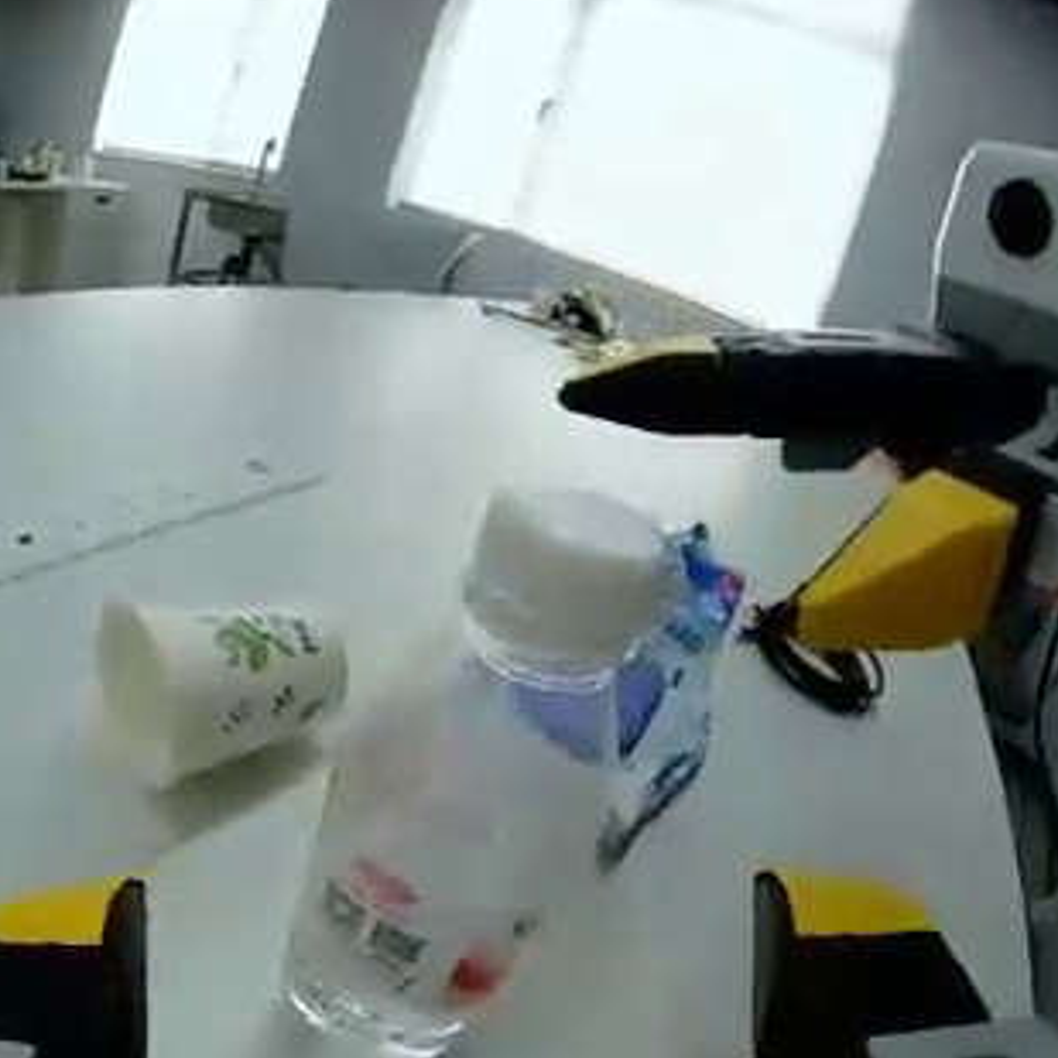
**Planning a pinch grasp on the white cap: how wide is it, in cm?**
3.1 cm

**Which one is closer to the lens, the paper cup or the white cap, in this image?**
the white cap

**In three-dimensional space, how far apart are the white cap at pixel <563, 566> and the paper cup at pixel <207, 686>, in cm?**
16.4 cm

